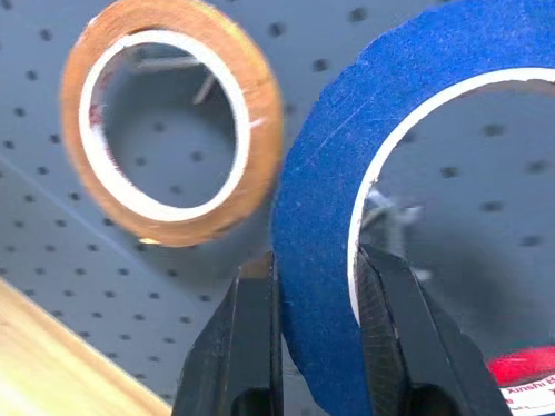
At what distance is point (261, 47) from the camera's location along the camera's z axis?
0.189 meters

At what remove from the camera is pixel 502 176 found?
7.17 inches

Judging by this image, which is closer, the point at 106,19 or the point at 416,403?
the point at 416,403

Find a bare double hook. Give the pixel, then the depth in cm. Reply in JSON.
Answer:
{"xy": [388, 213], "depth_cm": 19.8}

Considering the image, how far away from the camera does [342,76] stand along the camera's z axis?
0.094 metres

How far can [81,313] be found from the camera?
0.300 meters

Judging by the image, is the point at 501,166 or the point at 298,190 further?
the point at 501,166

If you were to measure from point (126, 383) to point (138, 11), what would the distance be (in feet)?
0.822

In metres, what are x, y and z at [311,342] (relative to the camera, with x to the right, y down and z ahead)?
(0.007, 0.028, 0.090)

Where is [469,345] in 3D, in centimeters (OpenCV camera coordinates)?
(3.0, 2.2, 6.8)

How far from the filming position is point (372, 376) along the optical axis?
0.077 metres

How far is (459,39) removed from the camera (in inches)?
3.54

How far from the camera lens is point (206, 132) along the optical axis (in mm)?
207

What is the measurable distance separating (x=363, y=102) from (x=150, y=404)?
29.2cm

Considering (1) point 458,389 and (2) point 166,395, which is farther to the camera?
(2) point 166,395

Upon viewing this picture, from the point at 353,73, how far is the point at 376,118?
0.036ft

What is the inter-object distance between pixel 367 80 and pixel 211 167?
133 millimetres

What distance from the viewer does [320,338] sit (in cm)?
9.0
